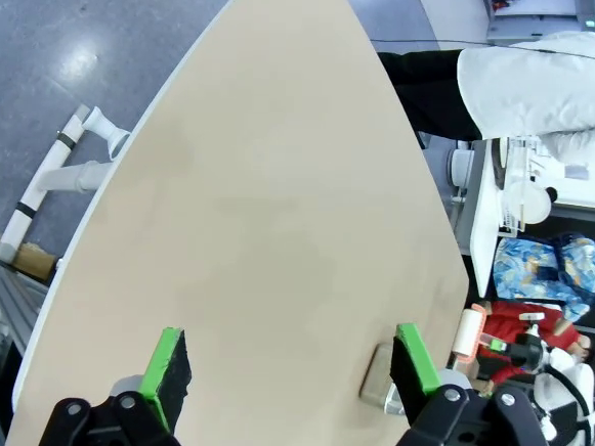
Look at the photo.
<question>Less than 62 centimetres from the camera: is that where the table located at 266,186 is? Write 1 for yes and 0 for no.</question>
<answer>1</answer>
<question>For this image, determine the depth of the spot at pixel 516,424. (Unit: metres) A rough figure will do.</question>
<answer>0.08 metres</answer>
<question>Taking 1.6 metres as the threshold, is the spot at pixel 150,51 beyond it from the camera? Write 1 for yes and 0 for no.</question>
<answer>0</answer>
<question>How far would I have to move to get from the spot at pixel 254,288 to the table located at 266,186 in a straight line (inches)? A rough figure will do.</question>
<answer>4 inches</answer>
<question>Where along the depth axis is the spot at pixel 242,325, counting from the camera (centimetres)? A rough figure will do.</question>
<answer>35 centimetres</answer>
